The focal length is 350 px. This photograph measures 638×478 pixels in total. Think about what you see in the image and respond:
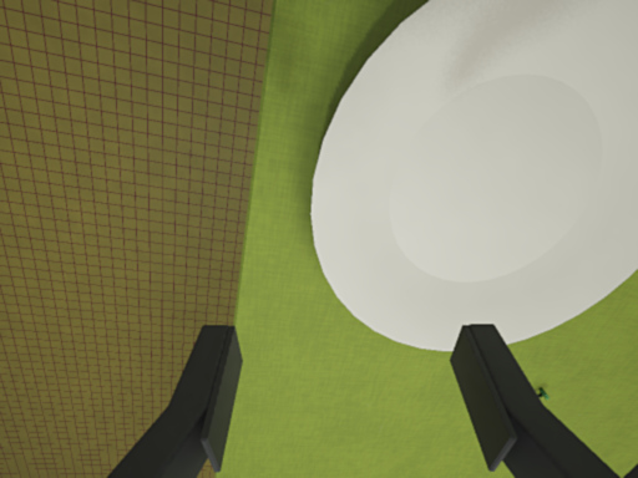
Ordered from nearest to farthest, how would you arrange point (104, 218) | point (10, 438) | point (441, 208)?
point (441, 208), point (104, 218), point (10, 438)

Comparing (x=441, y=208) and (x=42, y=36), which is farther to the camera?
(x=42, y=36)

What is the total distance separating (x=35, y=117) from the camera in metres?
0.884

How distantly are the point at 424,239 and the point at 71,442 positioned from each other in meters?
1.879

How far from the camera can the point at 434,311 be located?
0.920 feet

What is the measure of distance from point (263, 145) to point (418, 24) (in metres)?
0.107

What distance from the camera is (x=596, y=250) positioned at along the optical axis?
0.880 feet

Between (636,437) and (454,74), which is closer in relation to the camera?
(454,74)

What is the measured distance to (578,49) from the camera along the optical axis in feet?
0.658

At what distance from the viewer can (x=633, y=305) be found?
1.047 ft

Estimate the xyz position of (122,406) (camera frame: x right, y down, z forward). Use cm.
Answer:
(-79.9, 68.2, 140.4)

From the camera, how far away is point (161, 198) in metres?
1.016

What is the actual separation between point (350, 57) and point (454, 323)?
0.215m

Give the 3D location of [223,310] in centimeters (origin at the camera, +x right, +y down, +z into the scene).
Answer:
(-34.0, 25.5, 123.0)

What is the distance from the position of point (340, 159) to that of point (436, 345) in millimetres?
176

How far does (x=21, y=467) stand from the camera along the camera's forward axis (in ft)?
4.979

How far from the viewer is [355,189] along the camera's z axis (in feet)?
0.733
